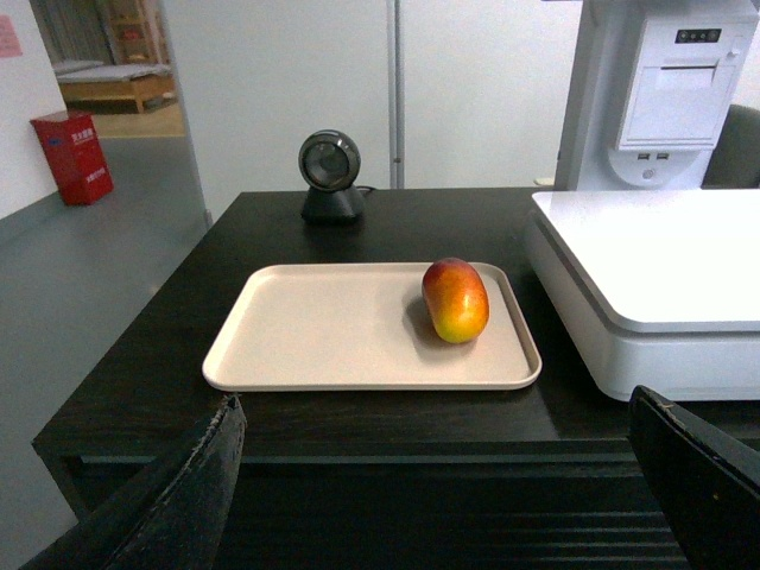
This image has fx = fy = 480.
Prompt: 3.3 cm of clearance, enough for the dark red mango at [455, 299]?
Response: no

Prompt: Is the round grey barcode scanner at [331, 177] or the dark red mango at [455, 299] the nearer one?
Response: the dark red mango

Prompt: What depth does the camera see the beige tray at [322, 333] at, in centimetres?
Response: 48.6 cm

